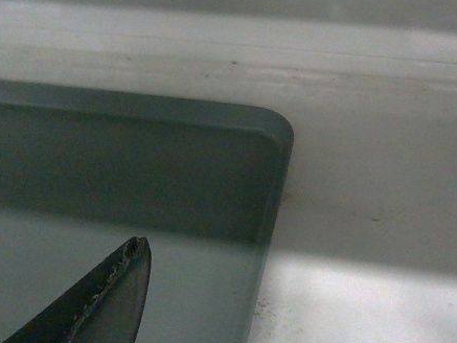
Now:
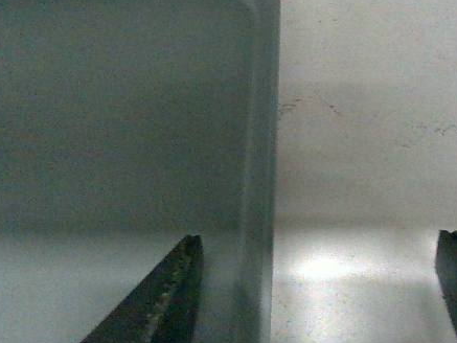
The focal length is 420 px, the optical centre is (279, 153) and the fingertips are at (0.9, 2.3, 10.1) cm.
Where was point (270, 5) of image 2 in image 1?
[288, 145]
